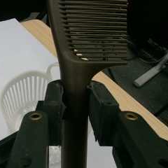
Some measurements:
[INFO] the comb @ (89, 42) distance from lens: 0.094 meters
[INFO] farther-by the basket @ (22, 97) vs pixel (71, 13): 0.166 meters
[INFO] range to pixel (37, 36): 0.466 meters
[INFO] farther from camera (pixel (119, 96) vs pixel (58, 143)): Pixel (119, 96)
